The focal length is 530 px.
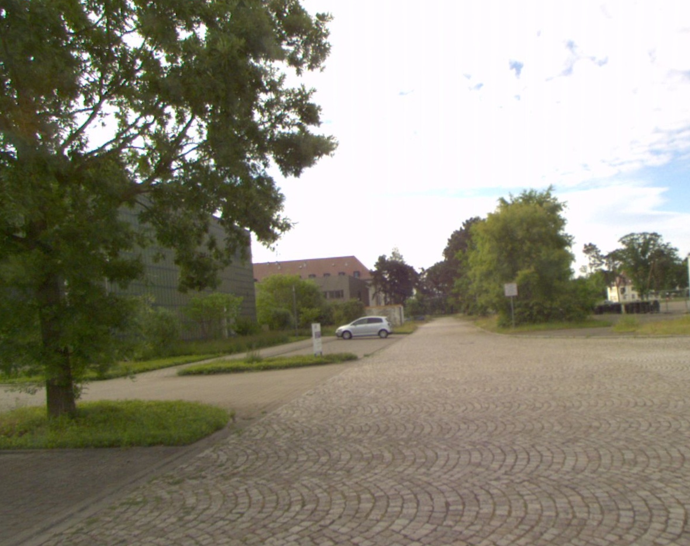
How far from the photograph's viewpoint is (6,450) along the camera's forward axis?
778 centimetres

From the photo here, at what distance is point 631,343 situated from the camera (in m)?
18.6

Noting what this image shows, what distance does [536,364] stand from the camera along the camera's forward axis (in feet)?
45.1

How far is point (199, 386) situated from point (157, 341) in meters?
15.6

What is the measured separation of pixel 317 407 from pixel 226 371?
7.55 meters

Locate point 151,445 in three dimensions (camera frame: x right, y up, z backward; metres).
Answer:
(-2.35, -2.19, -7.04)

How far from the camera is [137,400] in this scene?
12.7 meters

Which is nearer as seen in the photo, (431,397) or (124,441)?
(124,441)

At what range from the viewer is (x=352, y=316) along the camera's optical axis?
45.5 meters

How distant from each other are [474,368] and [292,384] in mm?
4841

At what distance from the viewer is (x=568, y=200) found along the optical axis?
3899cm

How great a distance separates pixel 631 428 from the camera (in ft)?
20.3

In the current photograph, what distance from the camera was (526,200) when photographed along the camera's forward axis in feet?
129

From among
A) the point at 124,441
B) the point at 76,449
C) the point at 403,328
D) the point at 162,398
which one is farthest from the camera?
the point at 403,328

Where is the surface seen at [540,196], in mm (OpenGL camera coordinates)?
(14982, 5781, -38827)

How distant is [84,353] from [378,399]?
495 centimetres

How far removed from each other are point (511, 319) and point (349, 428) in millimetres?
27635

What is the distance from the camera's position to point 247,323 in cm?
4185

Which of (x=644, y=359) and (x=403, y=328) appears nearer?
(x=644, y=359)

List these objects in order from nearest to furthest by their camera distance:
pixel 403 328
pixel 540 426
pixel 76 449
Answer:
pixel 540 426, pixel 76 449, pixel 403 328

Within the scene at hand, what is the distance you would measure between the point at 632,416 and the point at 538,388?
113 inches

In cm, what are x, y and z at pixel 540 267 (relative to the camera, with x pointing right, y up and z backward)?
(1230, 39, -3166)

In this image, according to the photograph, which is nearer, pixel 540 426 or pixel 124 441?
pixel 540 426
